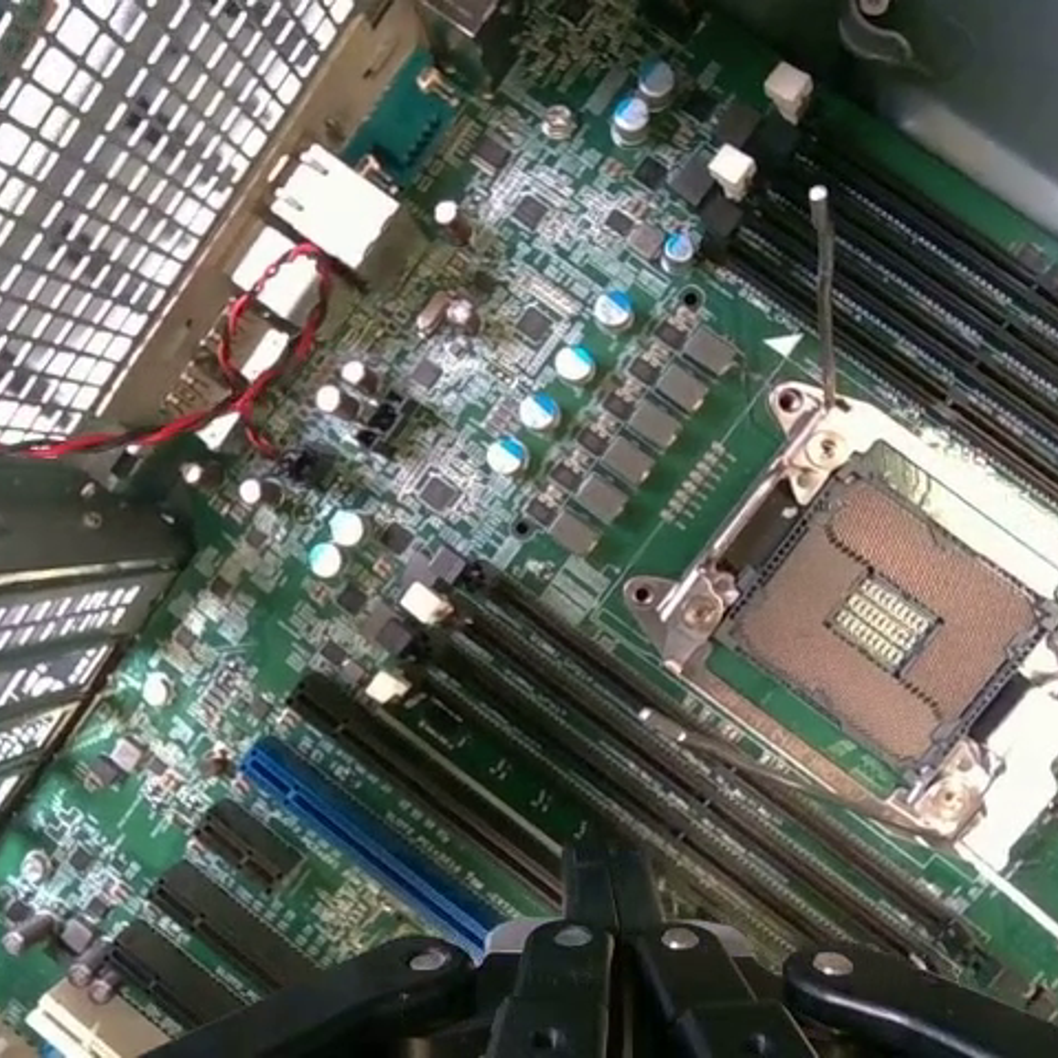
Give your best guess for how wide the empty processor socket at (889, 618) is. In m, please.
0.058 m
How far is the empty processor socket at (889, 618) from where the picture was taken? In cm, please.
19.9 cm
